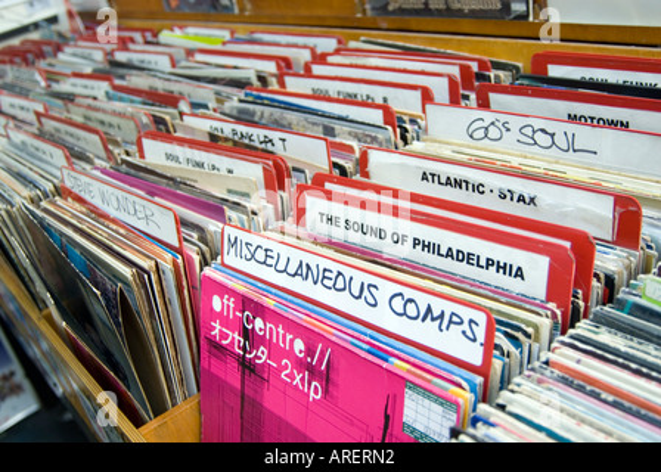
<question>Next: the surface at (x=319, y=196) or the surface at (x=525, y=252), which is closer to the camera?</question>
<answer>The surface at (x=525, y=252).</answer>
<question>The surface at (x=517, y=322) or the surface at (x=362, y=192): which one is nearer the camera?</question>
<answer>The surface at (x=517, y=322).</answer>
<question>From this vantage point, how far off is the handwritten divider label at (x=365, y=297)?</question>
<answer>84.8 cm.</answer>
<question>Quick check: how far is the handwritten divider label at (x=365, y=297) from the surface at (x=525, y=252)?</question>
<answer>15.5 cm.</answer>
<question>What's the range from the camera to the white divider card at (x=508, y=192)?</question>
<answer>94.0 cm.</answer>
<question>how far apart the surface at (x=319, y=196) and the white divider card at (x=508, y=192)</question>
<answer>19.8 cm.</answer>
